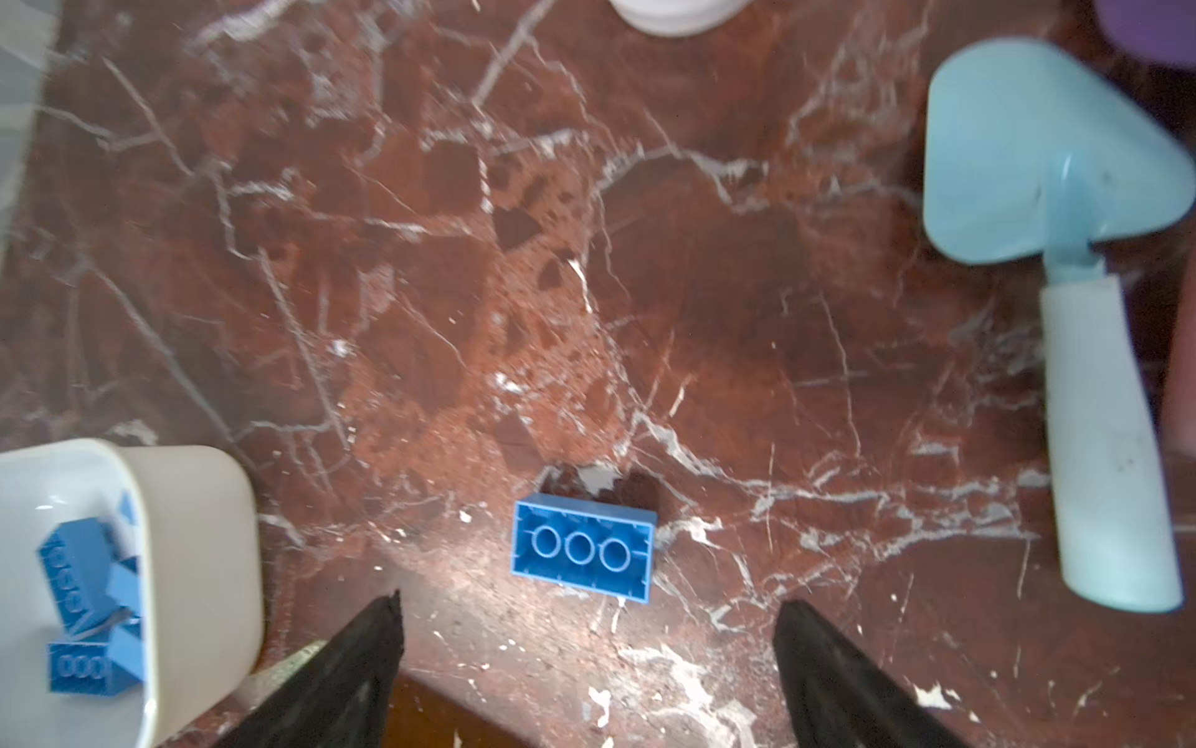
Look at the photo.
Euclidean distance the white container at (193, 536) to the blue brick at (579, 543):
20.9 cm
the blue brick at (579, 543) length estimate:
6.4 cm
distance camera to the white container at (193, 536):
22.5 cm
